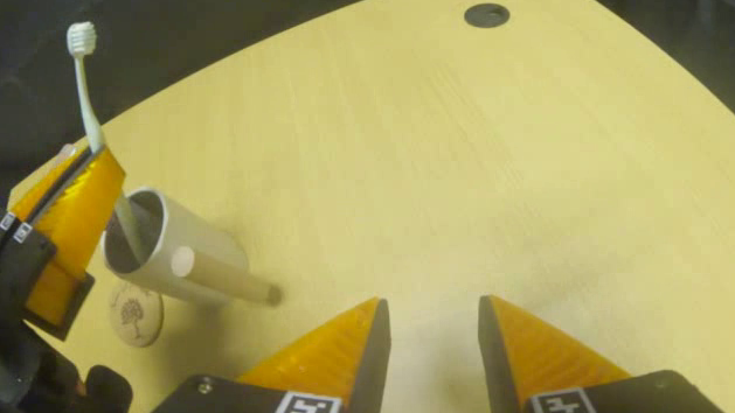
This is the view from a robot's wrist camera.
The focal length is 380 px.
Quick one: depth of the white cup at (191, 260)?
Options: 0.498m | 0.137m | 0.323m | 0.210m

0.210m

What is the depth value of the spot at pixel (113, 123)?
Options: 0.262m | 1.070m | 0.130m | 0.530m

0.530m

What's the depth to the light wooden table at (522, 181)?
Options: 0.887m | 0.277m | 1.587m | 0.496m

0.277m

What's the spatial distance between the white cup at (191, 260) and the spot at pixel (113, 123)?
Options: 0.287m | 0.500m

0.500m

Camera distance of the spot at pixel (601, 117)?
Options: 0.276m | 0.141m

0.276m

does the camera sit more than 0.3m from the spot at pixel (296, 362)
Options: Yes | No

No

What's the camera's distance to the spot at pixel (261, 238)?
Options: 0.329m | 0.164m | 0.232m

0.329m

